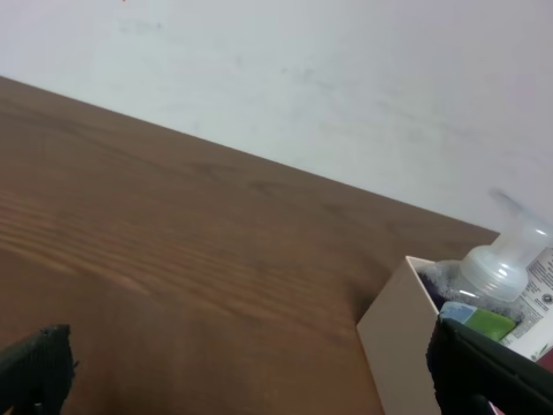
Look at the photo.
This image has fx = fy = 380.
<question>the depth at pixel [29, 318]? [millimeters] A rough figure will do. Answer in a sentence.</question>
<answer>The camera is 248mm from pixel [29, 318].</answer>
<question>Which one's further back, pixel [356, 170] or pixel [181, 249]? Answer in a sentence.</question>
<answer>Pixel [356, 170] lies farther out.</answer>
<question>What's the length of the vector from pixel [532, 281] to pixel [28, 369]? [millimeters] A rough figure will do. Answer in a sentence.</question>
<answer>That's roughly 348mm.</answer>
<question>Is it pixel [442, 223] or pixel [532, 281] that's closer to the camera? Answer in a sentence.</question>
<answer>Pixel [532, 281] is the nearer one.</answer>
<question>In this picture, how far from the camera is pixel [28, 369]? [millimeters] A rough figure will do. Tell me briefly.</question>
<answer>75mm, roughly.</answer>
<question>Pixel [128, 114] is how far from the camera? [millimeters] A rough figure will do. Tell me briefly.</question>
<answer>Approximately 584mm.</answer>
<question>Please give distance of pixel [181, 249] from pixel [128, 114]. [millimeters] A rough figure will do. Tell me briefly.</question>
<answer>Around 324mm.</answer>
